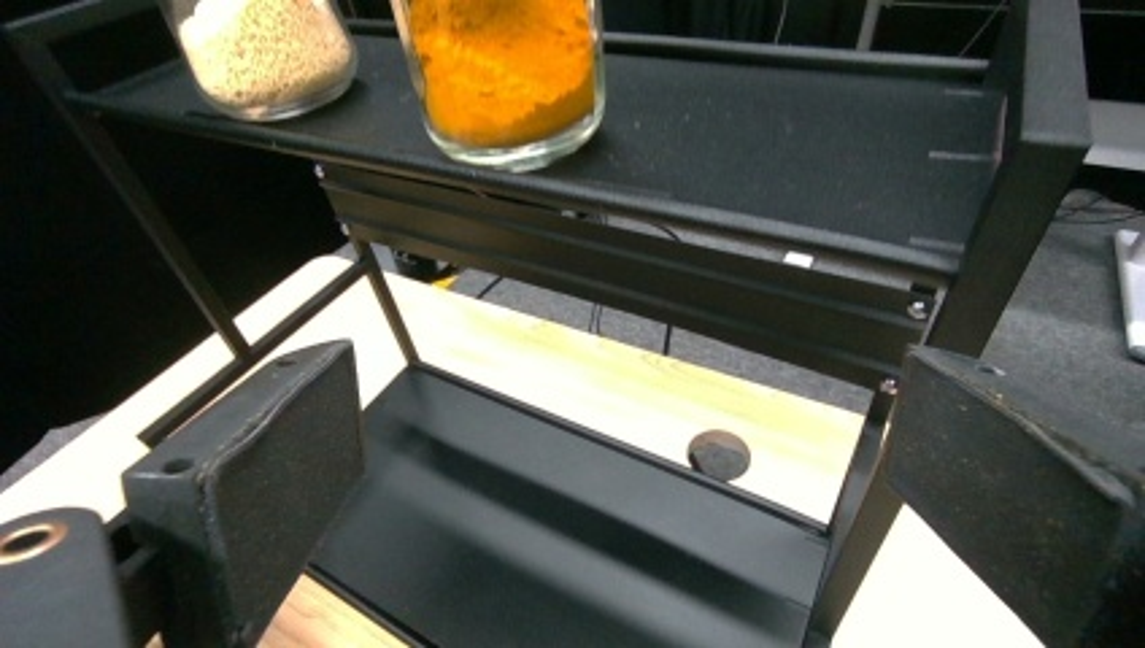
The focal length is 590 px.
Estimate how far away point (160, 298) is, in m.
1.178
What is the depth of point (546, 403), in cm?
50.8
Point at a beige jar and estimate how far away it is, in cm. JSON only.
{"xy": [263, 47], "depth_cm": 22.2}
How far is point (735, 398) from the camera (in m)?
0.489
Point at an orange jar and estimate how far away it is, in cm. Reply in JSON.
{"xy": [500, 74], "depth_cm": 16.1}
